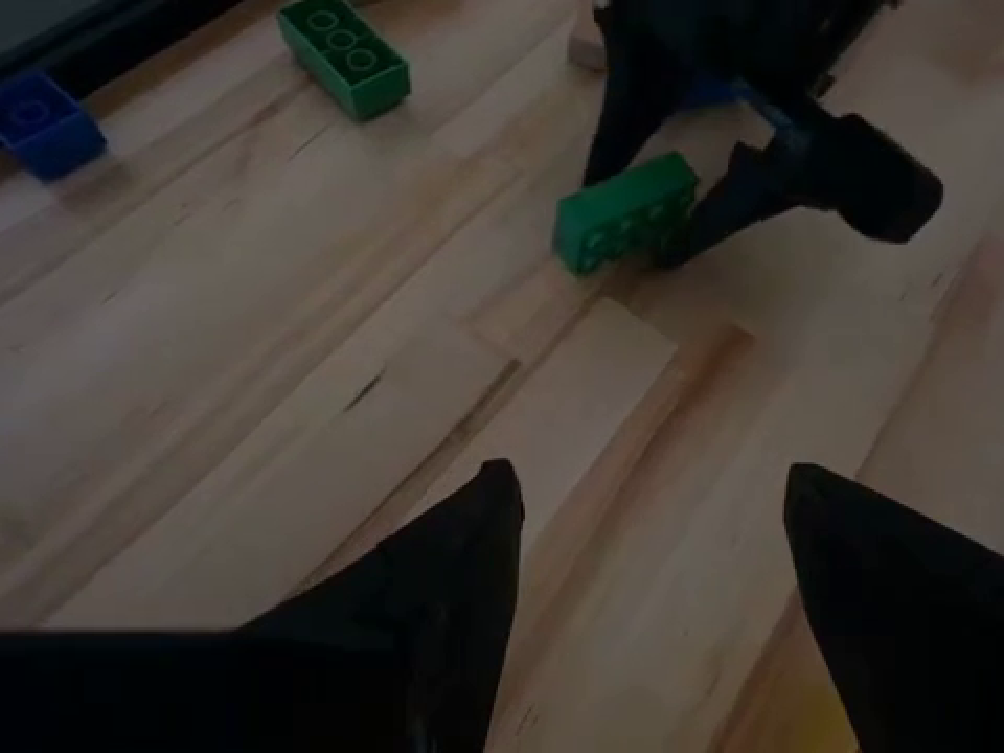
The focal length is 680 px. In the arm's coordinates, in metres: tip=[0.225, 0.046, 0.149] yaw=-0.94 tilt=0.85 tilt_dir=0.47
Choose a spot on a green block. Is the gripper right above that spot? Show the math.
Green block: at (624, 216)
Where the gripper would land: (556, 634)
Offset right in the picture: about 0.018 m
Offset up in the picture: about 0.154 m
Picture right, in the arm's axes = (cos(yaw), sin(yaw)) = (cos(-0.94), sin(-0.94)) = (0.590, -0.808)
Picture up, in the arm's axes = (-sin(yaw), cos(yaw)) = (0.808, 0.590)
Move = offset right * picture right + offset up * picture up = 0.018 * (0.590, -0.808) + 0.154 * (0.808, 0.590) = (0.135, 0.076) m
Goal = tip + move = (0.225, 0.046) + (0.135, 0.076) = (0.360, 0.122) m
Length of the move = sqrt(0.135^2 + 0.076^2) = 0.155 m
Lined up (within 0.02 m)? 0.155 >= 0.02, so no
